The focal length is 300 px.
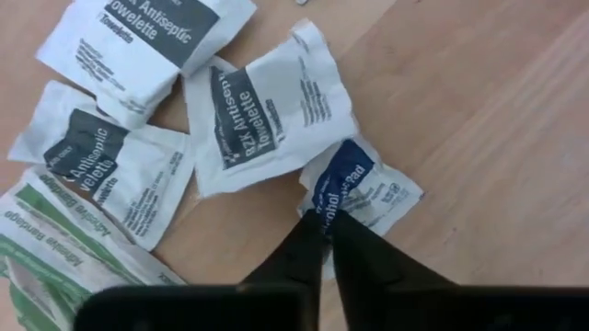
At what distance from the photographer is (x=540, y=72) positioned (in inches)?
3.05

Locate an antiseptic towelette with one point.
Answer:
(268, 110)

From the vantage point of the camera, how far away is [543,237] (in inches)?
3.50

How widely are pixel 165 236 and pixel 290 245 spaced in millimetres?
44

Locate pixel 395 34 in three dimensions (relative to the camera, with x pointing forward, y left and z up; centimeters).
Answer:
(7.7, -2.6, 3.5)

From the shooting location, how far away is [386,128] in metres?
0.083

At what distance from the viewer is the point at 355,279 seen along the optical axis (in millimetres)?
74

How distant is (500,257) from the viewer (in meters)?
0.091

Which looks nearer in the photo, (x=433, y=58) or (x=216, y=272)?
(x=433, y=58)

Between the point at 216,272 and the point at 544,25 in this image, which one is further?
the point at 216,272

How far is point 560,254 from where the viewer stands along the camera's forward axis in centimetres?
9.0

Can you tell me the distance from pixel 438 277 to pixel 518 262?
51mm

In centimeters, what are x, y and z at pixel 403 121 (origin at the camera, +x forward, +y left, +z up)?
(8.2, -2.9, 1.3)

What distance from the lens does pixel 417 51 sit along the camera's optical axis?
7.7 cm

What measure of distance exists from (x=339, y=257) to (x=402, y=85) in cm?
5.3

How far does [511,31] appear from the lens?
7.7 centimetres

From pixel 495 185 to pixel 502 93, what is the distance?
0.085ft
